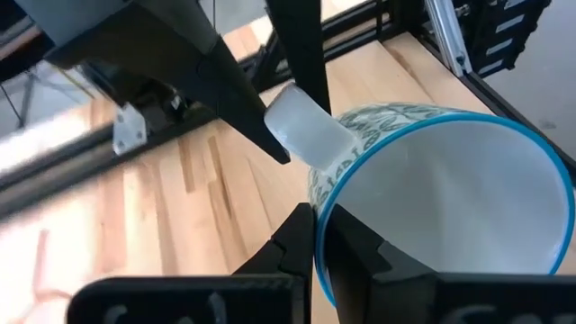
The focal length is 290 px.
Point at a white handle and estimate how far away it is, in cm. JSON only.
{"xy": [304, 129], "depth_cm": 10.1}
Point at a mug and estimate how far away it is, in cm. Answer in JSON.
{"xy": [443, 175], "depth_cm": 13.4}
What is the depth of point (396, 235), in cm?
14.0
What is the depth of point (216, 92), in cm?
9.8
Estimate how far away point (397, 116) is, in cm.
10.2
